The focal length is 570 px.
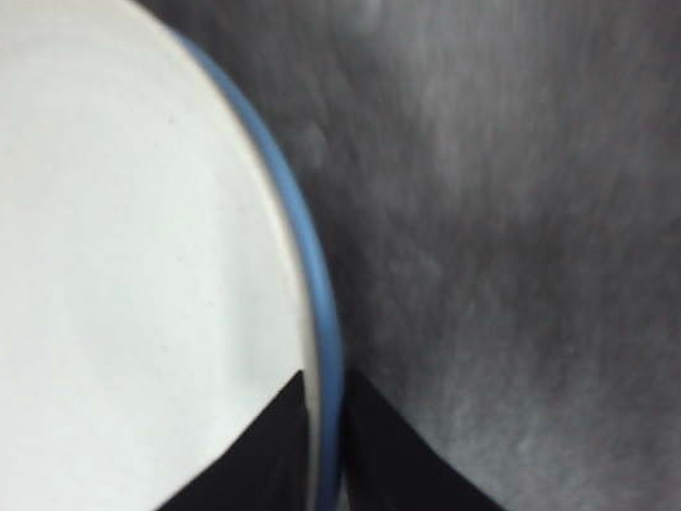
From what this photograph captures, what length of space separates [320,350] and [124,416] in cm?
7.2

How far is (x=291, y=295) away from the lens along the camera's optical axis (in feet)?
0.434

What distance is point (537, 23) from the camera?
0.159m

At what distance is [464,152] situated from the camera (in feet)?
0.532

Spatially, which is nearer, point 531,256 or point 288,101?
point 531,256

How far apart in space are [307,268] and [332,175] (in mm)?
54

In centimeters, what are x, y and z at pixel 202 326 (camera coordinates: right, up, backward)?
(-3.6, -1.9, -14.7)

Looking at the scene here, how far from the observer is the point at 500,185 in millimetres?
159

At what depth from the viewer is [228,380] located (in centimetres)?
14.4

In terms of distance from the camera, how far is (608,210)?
151 mm

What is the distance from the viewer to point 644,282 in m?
0.147

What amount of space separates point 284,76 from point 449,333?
0.094m

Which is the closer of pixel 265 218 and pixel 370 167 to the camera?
pixel 265 218

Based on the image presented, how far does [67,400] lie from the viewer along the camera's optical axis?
0.537ft

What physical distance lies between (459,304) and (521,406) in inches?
1.21

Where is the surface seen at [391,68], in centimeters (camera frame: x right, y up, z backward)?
(1.5, 5.5, -17.0)

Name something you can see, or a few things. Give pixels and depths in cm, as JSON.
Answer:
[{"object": "white plate", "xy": [75, 267], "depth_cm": 16.4}]

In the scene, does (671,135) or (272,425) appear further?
(671,135)
